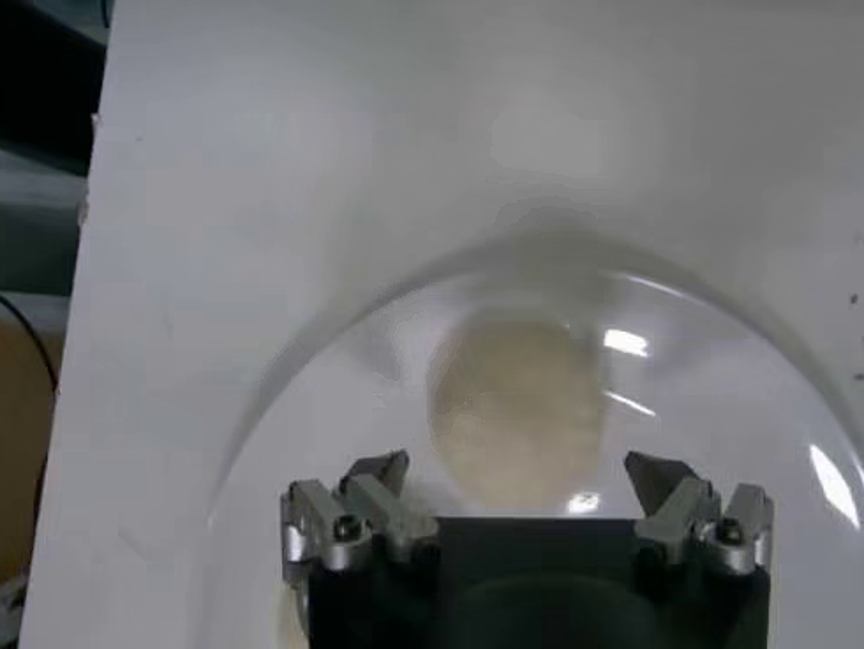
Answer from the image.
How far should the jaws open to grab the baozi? 8.5 centimeters
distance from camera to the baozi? 28.2 centimeters
